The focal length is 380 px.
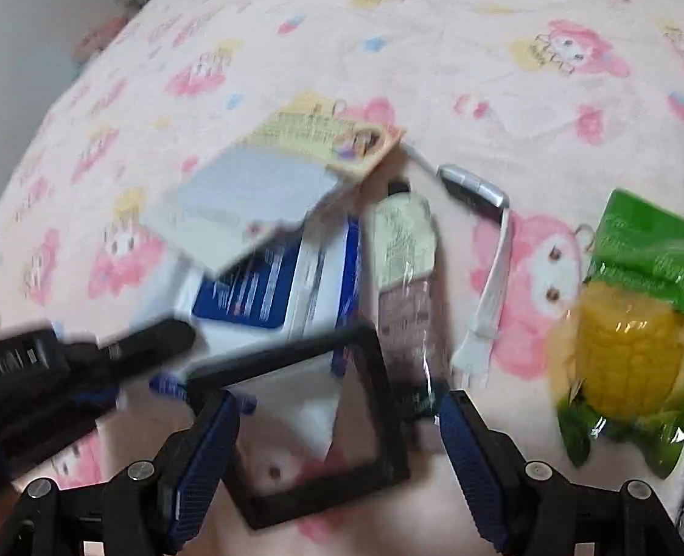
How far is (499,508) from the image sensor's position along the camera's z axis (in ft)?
0.211

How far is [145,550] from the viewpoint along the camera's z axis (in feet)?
0.153

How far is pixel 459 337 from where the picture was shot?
16.8cm

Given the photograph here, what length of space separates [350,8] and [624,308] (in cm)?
35.4

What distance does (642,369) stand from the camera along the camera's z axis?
0.328 ft

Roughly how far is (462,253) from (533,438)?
9.7 centimetres

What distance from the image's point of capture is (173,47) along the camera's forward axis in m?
0.432

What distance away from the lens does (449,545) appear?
131 mm

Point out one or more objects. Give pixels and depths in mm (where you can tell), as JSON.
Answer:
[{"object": "slim sachet", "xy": [403, 259], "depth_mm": 170}, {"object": "packet", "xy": [282, 288], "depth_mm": 180}, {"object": "yellow card", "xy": [275, 174]}, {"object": "packed corn toy", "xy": [641, 331], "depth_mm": 99}, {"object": "silver plug", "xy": [484, 198], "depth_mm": 178}]

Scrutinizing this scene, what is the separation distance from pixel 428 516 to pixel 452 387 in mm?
61

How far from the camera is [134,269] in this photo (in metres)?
0.252

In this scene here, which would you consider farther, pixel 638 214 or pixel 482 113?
pixel 482 113

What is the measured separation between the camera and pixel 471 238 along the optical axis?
0.186m

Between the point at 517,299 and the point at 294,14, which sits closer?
the point at 517,299

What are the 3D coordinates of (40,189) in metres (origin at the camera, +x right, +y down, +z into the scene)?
(-0.437, -0.137, 0.405)

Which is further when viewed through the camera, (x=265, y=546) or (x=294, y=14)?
(x=294, y=14)

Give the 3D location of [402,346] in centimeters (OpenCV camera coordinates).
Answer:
(2.7, 3.0, 16.1)

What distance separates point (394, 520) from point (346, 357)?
8.4cm
